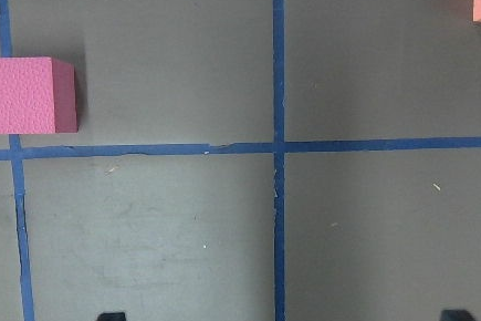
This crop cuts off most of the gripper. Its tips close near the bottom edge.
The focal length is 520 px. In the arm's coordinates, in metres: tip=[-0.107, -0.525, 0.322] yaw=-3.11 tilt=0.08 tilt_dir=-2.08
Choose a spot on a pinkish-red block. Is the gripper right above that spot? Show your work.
Pinkish-red block: pixel (24, 95)
Where the gripper would land: (251, 188)
Error right in the image ~ -0.178 m
Error up in the image ~ 0.084 m
Image right, in the arm's axes = (cos(yaw), sin(yaw)) = (cos(-3.11), sin(-3.11)) = (-1.000, -0.032)
Image up, in the arm's axes = (-sin(yaw), cos(yaw)) = (0.032, -1.000)
Move = error right * image right + error up * image up = -0.178 * (-1.000, -0.032) + 0.084 * (0.032, -1.000) = (0.181, -0.078) m
Target = tip + move = (-0.107, -0.525) + (0.181, -0.078) = (0.074, -0.603) m
Distance to move = sqrt(0.181**2 + (-0.078)**2) = 0.197 m
Lined up (within 0.02 m)? 0.197 >= 0.02, so no
